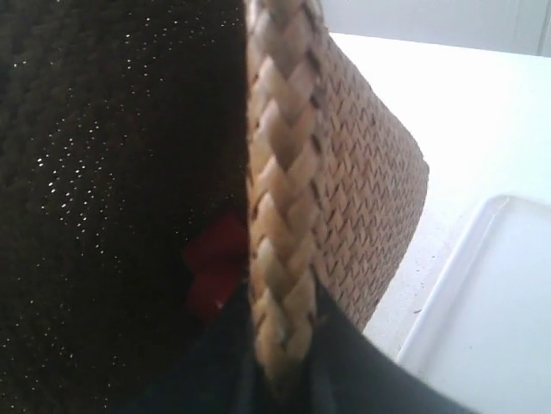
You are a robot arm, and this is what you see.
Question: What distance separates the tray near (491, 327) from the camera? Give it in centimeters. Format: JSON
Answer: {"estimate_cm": 39.1}

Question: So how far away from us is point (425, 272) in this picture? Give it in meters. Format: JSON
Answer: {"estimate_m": 0.437}

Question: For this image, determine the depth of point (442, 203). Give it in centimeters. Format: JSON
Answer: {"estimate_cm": 48.6}

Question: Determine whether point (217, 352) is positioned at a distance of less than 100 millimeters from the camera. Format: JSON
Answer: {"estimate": true}

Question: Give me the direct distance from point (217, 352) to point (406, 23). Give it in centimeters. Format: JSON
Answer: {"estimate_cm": 72.6}

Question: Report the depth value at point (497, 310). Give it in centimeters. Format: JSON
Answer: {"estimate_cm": 39.9}

